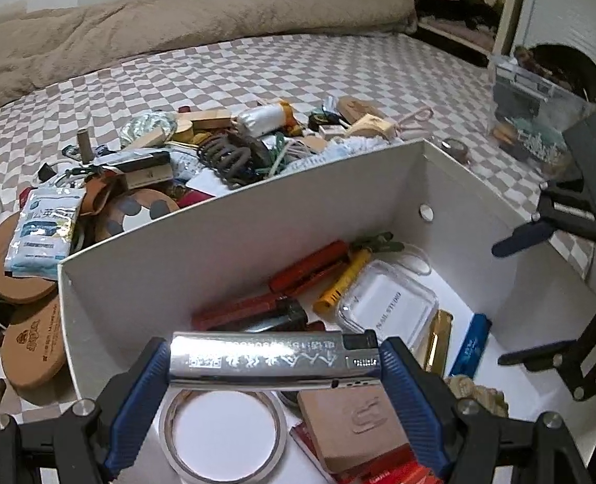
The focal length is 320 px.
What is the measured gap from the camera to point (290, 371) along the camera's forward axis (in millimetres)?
105

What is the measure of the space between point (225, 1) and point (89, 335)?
43.92 inches

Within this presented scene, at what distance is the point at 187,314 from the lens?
0.242 metres

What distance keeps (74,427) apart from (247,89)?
674 mm

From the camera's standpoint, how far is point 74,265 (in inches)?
5.82

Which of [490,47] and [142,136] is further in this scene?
[490,47]

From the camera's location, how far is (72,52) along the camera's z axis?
658 mm

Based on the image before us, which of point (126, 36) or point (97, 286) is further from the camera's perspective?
point (126, 36)

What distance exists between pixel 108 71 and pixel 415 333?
966 millimetres

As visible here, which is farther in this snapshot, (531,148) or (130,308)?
(531,148)

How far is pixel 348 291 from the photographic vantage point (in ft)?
0.860

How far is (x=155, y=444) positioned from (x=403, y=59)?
46.97 inches

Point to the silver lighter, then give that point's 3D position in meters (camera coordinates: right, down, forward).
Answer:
(275, 357), at (-0.008, 0.041, 0.108)

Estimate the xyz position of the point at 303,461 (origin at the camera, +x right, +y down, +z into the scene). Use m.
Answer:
(0.007, 0.154, 0.188)

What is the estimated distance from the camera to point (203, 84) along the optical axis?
62.6 cm

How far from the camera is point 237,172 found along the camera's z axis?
335 mm

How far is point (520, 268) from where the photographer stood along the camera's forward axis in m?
0.232

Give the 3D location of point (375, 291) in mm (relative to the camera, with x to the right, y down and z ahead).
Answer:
(67, 42, 269)
